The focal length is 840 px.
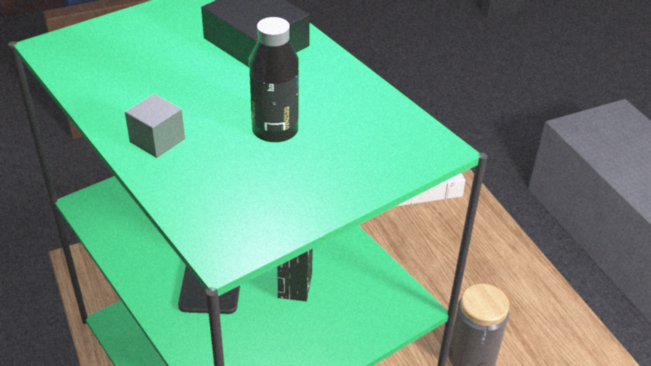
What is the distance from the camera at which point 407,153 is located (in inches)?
33.57

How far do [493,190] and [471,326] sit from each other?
1.734 meters

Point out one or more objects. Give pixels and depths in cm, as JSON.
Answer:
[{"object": "bottle", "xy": [274, 83], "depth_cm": 81.0}, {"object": "box", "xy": [242, 21], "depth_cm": 94.8}, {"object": "jar", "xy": [479, 326], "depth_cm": 118.9}, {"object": "block", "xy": [155, 125], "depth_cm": 81.3}]

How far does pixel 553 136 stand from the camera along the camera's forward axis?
2.668 m

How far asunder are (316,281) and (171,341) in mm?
193

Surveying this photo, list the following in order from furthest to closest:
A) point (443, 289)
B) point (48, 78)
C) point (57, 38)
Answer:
point (443, 289)
point (57, 38)
point (48, 78)

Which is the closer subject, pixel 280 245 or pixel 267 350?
pixel 280 245

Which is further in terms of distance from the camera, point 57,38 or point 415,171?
point 57,38

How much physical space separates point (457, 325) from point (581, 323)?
25.2 centimetres

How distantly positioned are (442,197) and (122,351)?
2.080 feet

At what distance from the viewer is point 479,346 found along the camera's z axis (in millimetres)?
1214

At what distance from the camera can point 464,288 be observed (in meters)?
1.396

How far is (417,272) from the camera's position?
1.420 m

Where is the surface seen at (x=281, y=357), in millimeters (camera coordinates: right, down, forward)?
(-50, 200, 968)

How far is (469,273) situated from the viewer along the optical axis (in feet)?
4.664

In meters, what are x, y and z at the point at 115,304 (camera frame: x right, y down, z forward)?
(-0.333, 0.193, 1.340)

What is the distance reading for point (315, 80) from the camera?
37.14 inches

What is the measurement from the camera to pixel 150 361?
1262 millimetres
